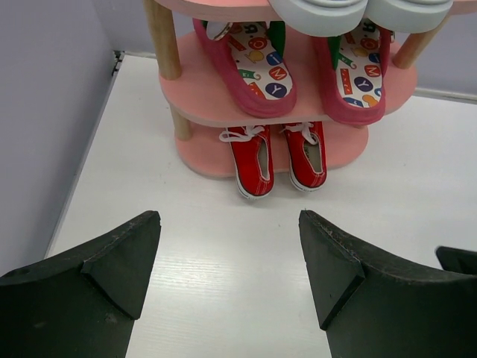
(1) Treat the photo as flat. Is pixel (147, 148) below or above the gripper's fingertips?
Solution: Pixel (147, 148) appears above the gripper's fingertips in the photo.
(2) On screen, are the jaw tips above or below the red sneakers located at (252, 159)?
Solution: The jaw tips appear below the red sneakers located at (252, 159) in the picture.
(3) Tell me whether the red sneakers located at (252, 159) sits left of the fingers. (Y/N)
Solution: N
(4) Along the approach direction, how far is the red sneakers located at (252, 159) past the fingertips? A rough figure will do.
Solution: Only counting the approach direction, the red sneakers located at (252, 159) is forward of the fingertip plane by 0.27 meters.
